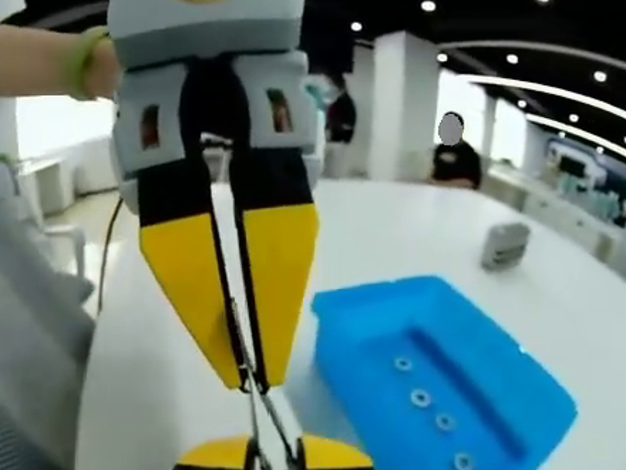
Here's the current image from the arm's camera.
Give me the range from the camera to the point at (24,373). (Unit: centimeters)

11.7 centimeters

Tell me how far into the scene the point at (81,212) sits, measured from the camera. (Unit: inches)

110.6 inches

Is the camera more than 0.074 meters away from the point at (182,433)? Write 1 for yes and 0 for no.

1

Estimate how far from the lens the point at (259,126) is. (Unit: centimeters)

9.9 centimeters

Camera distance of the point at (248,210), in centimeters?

8.9 centimeters

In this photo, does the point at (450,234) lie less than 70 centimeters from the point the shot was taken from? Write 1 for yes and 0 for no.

1

